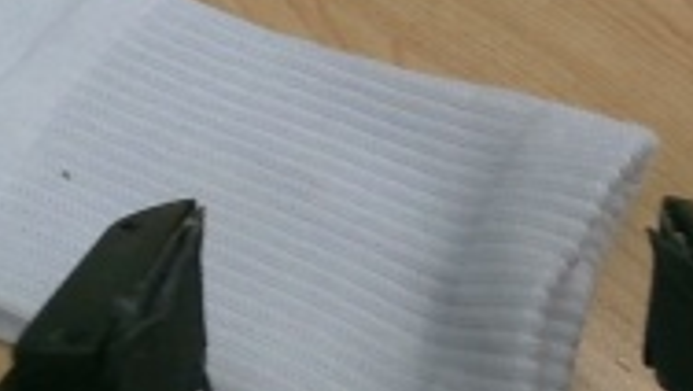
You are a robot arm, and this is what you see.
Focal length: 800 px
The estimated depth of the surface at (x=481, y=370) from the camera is 12.1 centimetres.
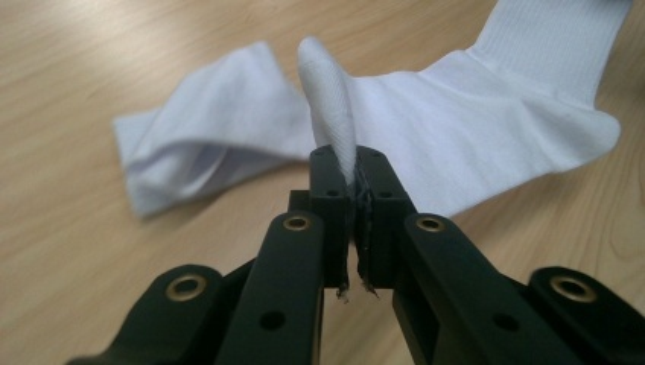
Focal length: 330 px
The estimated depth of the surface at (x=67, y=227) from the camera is 17.0 centimetres.
